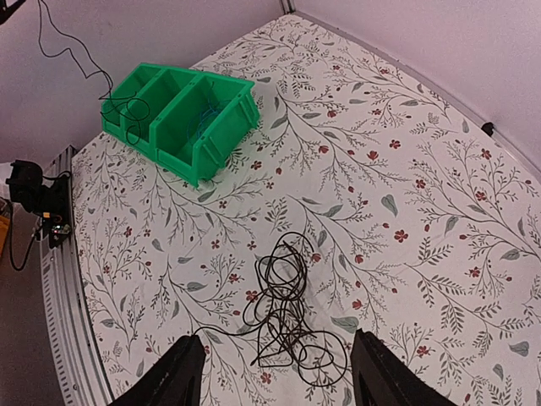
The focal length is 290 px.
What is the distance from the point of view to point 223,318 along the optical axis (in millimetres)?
344

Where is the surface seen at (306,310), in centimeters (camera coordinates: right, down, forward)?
(4.1, 13.0, 32.3)

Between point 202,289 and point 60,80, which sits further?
point 60,80

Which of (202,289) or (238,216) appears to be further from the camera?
(238,216)

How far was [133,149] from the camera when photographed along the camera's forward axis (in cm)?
55.7

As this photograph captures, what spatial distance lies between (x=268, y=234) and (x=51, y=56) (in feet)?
2.14

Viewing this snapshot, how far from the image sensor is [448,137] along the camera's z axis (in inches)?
14.69

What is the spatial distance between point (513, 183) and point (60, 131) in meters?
0.99

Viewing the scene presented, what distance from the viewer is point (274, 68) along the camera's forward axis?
550 millimetres

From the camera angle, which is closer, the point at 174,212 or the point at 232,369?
the point at 232,369

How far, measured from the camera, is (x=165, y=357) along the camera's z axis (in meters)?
0.07

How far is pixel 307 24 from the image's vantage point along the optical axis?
2.004 feet

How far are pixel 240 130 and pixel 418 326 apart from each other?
0.38 meters

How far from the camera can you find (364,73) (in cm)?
47.9

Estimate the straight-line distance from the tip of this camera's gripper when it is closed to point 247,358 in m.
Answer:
0.26

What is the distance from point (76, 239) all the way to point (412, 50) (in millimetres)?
751

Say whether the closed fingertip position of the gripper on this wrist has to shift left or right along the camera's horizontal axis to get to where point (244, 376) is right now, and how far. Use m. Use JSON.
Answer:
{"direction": "left", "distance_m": 0.034}

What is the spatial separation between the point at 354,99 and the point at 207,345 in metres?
0.44

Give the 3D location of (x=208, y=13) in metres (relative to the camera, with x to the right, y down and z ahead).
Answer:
(-0.164, -0.483, 0.625)

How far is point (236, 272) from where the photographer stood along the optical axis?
14.58 inches

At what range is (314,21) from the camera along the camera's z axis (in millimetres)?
623

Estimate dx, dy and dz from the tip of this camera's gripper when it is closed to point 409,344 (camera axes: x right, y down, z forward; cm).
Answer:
(15.3, 10.8, 17.7)

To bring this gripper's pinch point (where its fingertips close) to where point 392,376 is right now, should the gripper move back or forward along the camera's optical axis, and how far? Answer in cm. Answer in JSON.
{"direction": "back", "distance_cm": 3.1}

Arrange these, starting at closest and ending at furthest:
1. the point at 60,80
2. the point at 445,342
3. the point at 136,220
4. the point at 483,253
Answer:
the point at 445,342
the point at 483,253
the point at 136,220
the point at 60,80

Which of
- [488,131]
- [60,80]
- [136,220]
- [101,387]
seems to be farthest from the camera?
[60,80]

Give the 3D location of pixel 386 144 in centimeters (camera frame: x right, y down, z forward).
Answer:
(17.0, -8.4, 39.7)

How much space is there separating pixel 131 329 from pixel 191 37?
2.244ft
